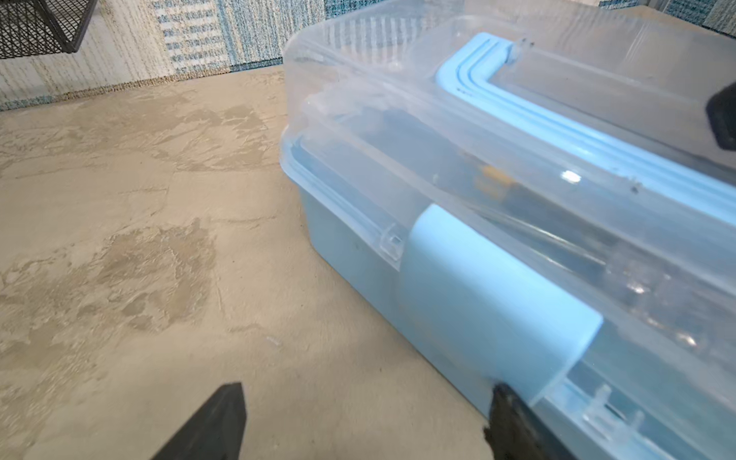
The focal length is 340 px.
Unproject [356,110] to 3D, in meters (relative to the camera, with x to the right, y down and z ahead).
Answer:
(-0.005, -0.045, 0.134)

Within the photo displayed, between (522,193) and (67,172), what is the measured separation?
0.35 metres

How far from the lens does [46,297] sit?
0.693 feet

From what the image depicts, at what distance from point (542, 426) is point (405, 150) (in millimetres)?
89

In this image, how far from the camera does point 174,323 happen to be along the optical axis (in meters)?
0.20

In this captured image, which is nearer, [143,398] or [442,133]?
[442,133]

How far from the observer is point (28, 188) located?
27.2cm

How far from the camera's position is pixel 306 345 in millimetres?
192

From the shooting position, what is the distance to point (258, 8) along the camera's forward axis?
39.9 centimetres

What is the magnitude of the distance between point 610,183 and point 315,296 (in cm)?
16.2

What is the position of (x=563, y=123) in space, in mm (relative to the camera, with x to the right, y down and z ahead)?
(62, -32, 108)

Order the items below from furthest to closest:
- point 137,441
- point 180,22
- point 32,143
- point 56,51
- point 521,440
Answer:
point 180,22 > point 32,143 > point 56,51 > point 137,441 > point 521,440

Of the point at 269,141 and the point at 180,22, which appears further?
the point at 180,22

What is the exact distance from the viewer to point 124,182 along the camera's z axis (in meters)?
0.28

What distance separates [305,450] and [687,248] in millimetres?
160

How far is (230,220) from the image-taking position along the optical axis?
0.820 feet

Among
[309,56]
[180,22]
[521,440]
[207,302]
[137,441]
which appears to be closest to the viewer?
[521,440]

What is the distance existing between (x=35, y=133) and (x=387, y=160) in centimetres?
38.3

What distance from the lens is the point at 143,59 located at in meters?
0.39

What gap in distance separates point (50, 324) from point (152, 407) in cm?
8.9

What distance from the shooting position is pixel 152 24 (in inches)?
14.75

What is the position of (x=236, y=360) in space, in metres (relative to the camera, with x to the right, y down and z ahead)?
(-0.071, 0.065, 0.187)
